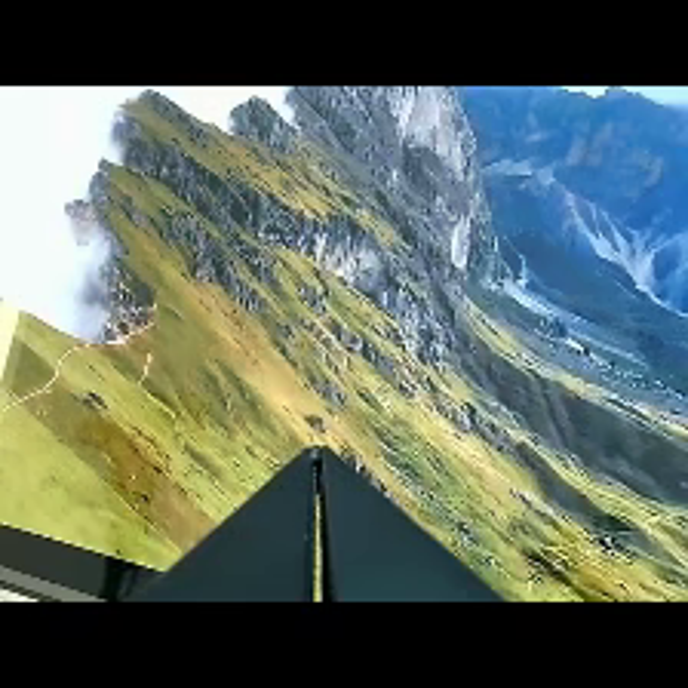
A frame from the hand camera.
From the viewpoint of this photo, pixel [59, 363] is 68.4 centimeters away.
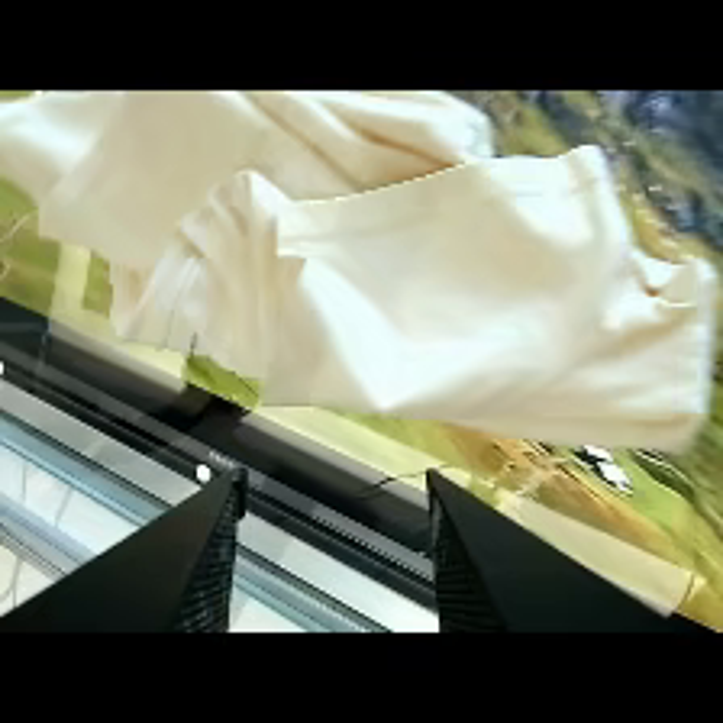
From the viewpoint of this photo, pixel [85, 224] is 54.8 centimeters away.
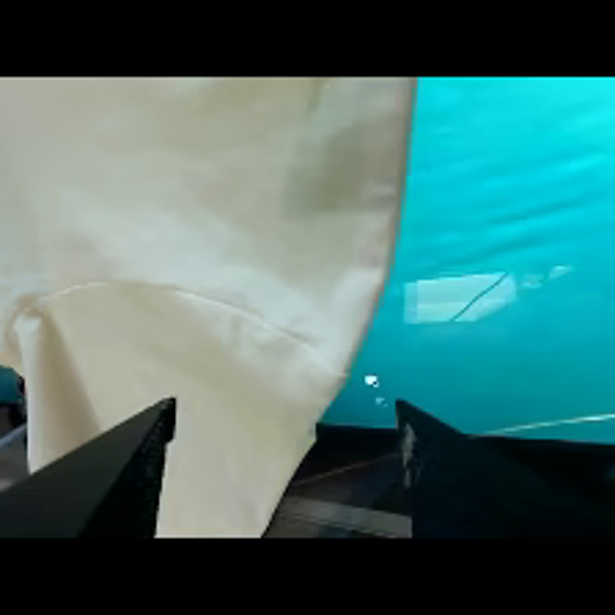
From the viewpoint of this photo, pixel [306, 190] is 18.7 centimeters away.
